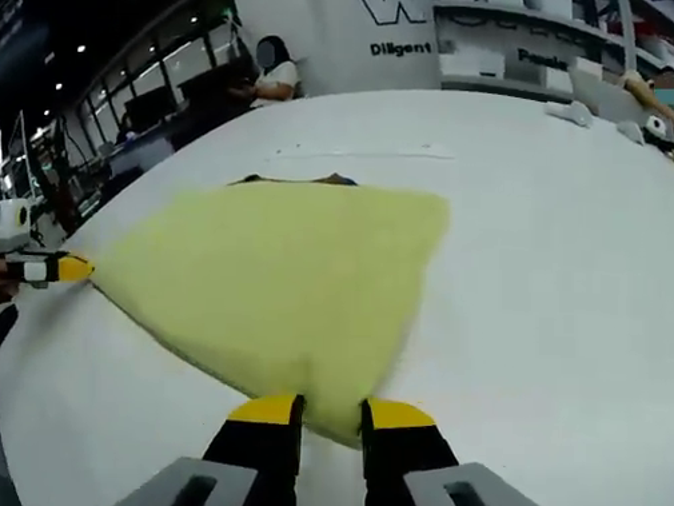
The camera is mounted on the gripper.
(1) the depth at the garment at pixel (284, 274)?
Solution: 18.6 cm
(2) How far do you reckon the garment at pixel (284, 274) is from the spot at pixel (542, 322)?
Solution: 16.9 cm
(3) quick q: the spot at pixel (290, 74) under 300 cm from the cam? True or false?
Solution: True
